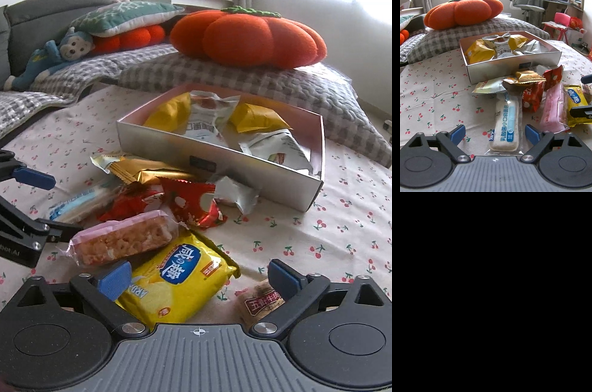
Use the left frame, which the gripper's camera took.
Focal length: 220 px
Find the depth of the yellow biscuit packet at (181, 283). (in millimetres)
140 millimetres
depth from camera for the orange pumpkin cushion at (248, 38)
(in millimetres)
333 millimetres
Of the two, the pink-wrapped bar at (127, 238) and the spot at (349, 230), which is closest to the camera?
the pink-wrapped bar at (127, 238)
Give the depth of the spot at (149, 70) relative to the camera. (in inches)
17.8 inches
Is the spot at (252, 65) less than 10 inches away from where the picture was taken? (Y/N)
N
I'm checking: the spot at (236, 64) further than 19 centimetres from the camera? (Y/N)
Y
